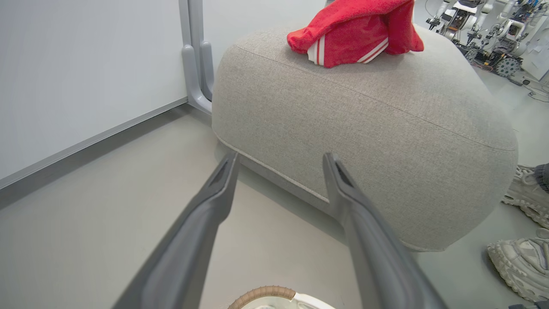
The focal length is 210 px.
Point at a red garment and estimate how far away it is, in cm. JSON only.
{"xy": [356, 34], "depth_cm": 30.1}
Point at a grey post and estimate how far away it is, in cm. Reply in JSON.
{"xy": [195, 56], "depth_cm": 62.4}
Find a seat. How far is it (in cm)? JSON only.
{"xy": [364, 129], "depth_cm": 32.0}
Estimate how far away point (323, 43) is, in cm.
31.9
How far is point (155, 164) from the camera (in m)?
0.555
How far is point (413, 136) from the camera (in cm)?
29.9
